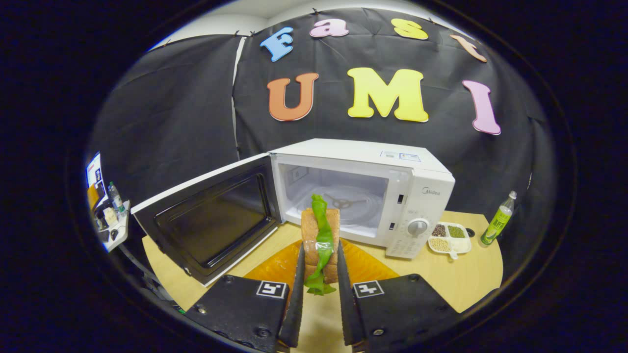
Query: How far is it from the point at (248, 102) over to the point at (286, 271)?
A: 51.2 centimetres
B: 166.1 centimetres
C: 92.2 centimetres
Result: C
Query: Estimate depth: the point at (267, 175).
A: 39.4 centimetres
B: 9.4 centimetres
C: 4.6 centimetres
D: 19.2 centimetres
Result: A
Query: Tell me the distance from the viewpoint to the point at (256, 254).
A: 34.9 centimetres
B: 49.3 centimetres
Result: A
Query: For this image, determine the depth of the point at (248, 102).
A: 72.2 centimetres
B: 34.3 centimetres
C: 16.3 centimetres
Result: A
